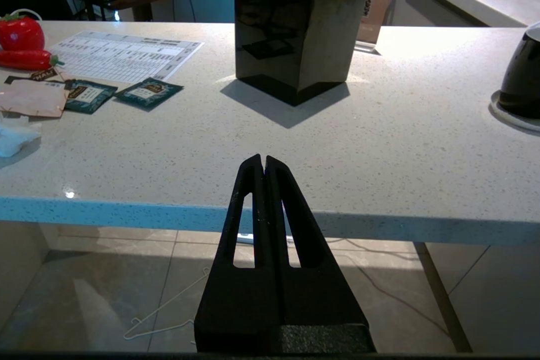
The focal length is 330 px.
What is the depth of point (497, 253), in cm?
89.4
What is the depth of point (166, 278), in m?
1.32
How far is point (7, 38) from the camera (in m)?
0.57
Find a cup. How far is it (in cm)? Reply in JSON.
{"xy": [529, 75], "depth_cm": 41.6}
